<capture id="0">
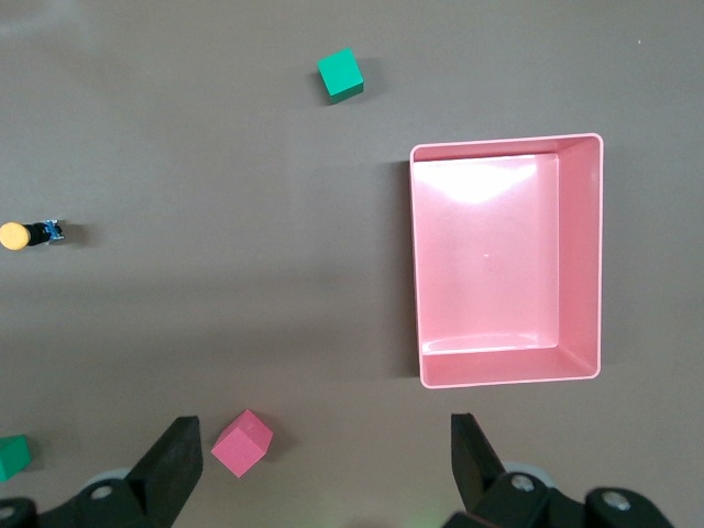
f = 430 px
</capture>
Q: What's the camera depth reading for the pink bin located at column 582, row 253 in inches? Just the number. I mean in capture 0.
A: 23.1
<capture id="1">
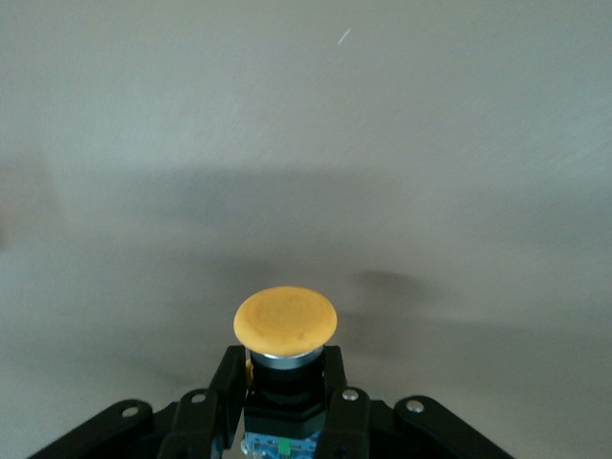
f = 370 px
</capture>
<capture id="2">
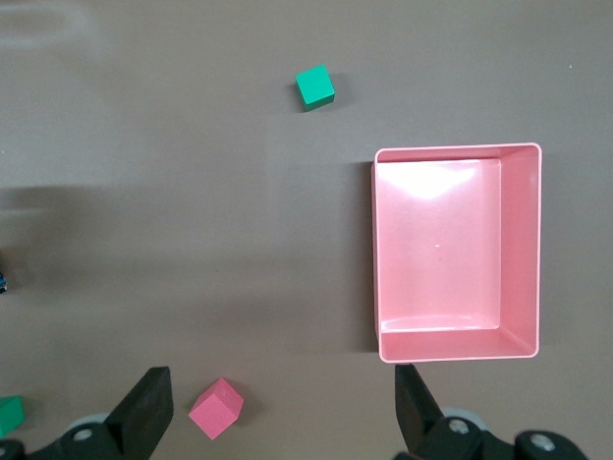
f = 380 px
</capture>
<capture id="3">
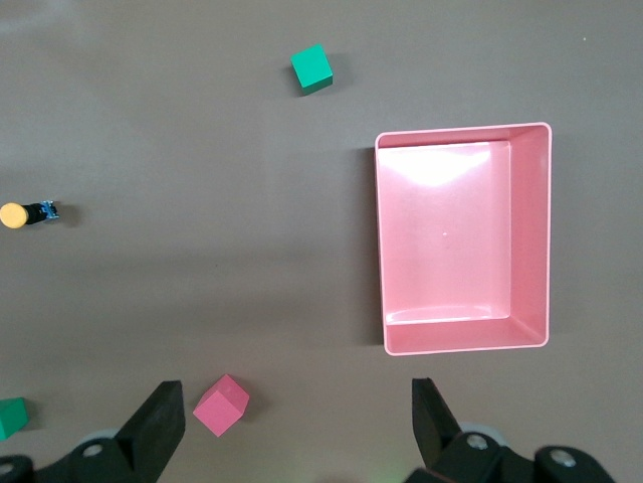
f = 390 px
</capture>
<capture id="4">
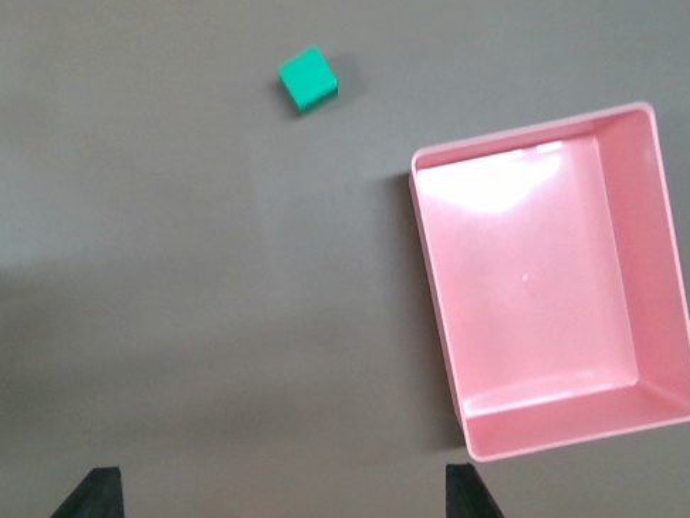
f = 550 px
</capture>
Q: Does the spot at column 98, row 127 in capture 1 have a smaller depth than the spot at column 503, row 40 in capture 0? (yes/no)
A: yes
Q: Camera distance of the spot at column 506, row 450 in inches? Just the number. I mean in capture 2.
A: 3.9
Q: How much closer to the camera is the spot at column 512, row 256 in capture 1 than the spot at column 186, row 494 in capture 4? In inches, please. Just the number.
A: 18.6
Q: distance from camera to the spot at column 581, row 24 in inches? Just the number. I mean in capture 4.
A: 25.3
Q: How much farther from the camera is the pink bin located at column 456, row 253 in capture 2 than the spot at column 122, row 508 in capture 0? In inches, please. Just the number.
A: 22.1
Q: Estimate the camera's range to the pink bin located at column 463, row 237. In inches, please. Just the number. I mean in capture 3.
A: 25.5
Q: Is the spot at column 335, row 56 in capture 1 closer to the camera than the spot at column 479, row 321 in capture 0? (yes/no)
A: yes
